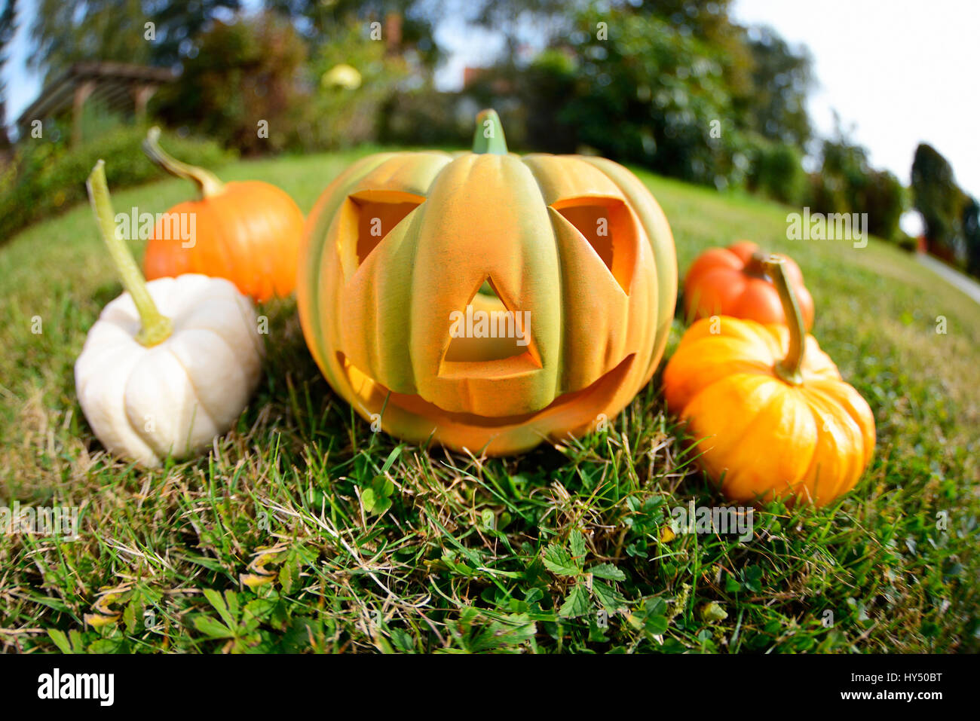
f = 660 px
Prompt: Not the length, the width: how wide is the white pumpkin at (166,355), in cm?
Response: Around 7.7 cm across.

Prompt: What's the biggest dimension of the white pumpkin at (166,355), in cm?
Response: I'd put the white pumpkin at (166,355) at 12.5 cm.

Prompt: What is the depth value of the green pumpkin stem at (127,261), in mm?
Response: About 275 mm.

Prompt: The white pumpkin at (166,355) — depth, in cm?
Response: 26.4 cm from the camera.

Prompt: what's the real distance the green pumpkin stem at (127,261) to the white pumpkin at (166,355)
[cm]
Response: Just about 4.6 cm.

